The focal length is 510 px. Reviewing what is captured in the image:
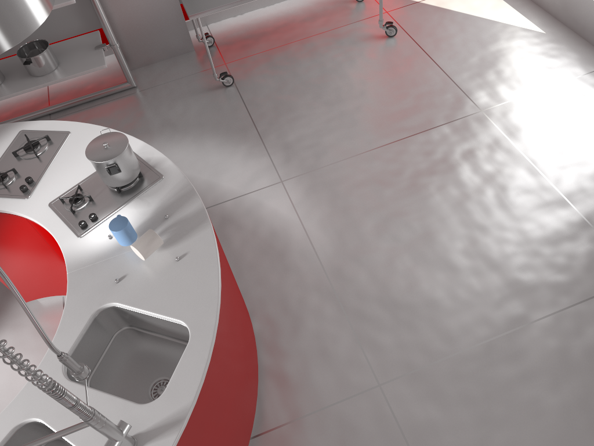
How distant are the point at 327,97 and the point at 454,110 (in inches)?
37.0

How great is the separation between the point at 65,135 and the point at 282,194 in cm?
134

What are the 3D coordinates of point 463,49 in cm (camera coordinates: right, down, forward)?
(132, -138, 408)

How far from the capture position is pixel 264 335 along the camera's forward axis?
276 cm

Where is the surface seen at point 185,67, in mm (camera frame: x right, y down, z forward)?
(-951, -1328, 4402)

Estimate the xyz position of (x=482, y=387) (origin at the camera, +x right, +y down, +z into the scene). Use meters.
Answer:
(0.88, 0.78, 2.45)

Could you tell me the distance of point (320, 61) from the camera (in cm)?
421

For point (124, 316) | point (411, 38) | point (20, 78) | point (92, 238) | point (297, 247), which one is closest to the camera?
point (124, 316)

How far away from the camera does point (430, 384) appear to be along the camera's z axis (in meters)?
2.49

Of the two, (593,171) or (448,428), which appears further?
(593,171)

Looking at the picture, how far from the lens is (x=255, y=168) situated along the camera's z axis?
3.55 metres

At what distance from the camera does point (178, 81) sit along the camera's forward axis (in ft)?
14.1

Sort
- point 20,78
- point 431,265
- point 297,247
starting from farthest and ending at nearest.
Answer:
point 20,78
point 297,247
point 431,265

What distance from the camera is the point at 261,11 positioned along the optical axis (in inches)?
189

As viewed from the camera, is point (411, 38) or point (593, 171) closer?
point (593, 171)

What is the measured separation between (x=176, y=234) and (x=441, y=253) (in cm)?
156

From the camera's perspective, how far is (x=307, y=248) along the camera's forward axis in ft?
10.1

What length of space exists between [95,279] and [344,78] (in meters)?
2.68

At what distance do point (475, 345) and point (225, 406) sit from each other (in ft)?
4.35

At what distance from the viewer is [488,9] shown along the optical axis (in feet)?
14.3

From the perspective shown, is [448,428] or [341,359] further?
[341,359]

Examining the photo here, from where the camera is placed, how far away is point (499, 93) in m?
3.70

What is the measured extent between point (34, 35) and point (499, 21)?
12.3 ft
